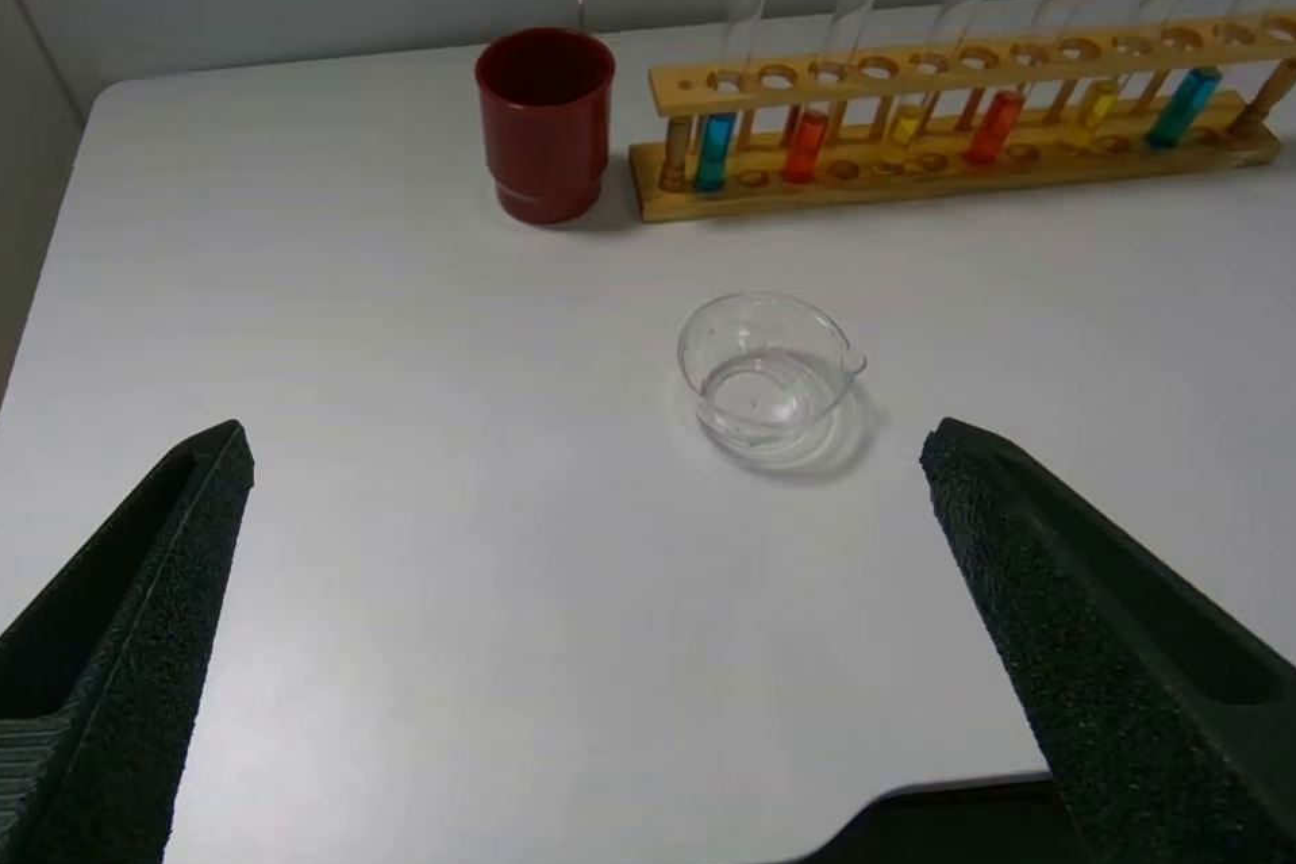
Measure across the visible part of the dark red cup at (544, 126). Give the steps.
Real span: about 7.1 cm
Endpoints: (484, 126), (607, 126)
Apparent span = 607 - 484 = 123 px
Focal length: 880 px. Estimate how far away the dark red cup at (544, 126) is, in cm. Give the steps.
Depth = focal length * real span / apparent span = 880 * 7.1 / 123 = 50.8 cm
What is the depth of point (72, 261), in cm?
56.7
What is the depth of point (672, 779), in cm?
36.9
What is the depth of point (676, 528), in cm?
43.4
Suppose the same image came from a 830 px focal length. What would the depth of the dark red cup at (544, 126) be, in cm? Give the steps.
Depth = focal length * real span / apparent span = 830 * 7.1 / 123 = 47.9 cm
